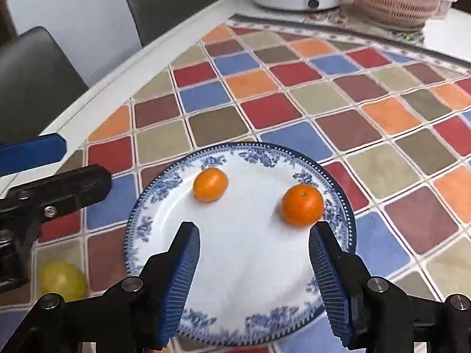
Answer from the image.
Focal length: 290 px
[request] From the small orange located at (303, 201) to the yellow-green fruit located at (61, 278): what is the 3D move in camera-relative left/right, up/down and forward/back? (in centimeters) Round it.
[reply] 21 cm left, then 7 cm down, then 5 cm back
[request] Can you tell me if the small orange located at (303, 201) is too wide for a gripper that opens to 2.1 cm?
[reply] Yes
